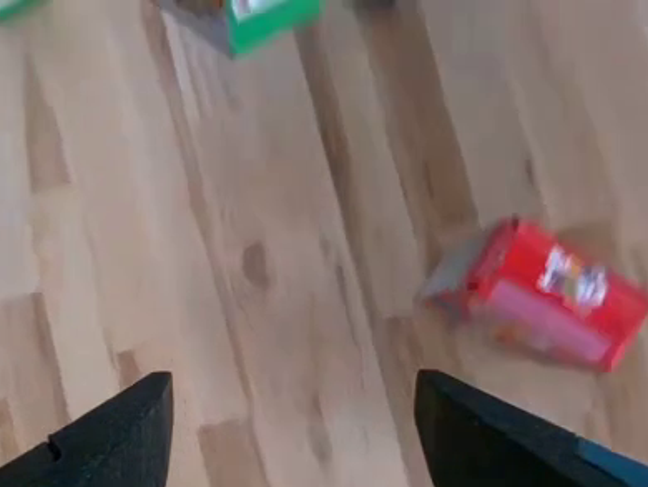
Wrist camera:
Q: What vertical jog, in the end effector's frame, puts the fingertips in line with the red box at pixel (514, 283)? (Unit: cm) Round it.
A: The gripper's vertical error to the red box at pixel (514, 283), expressed in its own frame, is 2 cm down.
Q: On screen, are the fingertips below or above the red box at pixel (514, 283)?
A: The fingertips appear below the red box at pixel (514, 283) in the picture.
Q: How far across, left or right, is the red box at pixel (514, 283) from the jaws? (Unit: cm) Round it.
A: Should be 11 cm right.
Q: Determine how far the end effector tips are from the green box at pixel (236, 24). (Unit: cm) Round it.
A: Looks like 16 cm.
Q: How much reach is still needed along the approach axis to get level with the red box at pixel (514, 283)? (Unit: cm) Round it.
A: 13 cm more.
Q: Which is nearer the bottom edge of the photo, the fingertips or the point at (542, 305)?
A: The fingertips are closer to the bottom edge than the point at (542, 305).
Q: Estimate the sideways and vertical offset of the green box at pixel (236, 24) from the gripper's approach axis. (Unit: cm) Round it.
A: The gripper should go 2 cm left and 8 cm up.
